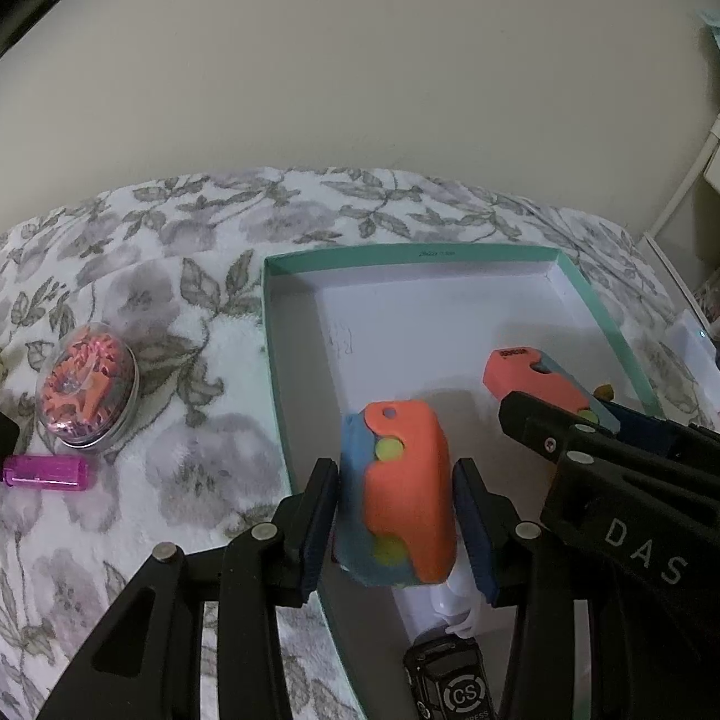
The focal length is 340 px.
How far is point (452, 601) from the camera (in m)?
0.128
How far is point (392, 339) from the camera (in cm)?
19.8
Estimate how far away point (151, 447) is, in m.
0.142
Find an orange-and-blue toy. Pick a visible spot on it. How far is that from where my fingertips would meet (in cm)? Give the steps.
Where the fingertips would meet: at (391, 469), depth: about 13.1 cm
Orange-and-blue toy: at (395, 521), depth: about 10.3 cm
Forward = object depth - fingertip depth = 10.3 - 13.1 = -2.8 cm
Right of the fingertips: about 0.1 cm
Down from the fingertips: about 1.0 cm
Straight-line distance = sqrt(forward^2 + right^2 + down^2) = sqrt((-2.8)^2 + 0.1^2 + 1.0^2) = 3.0 cm
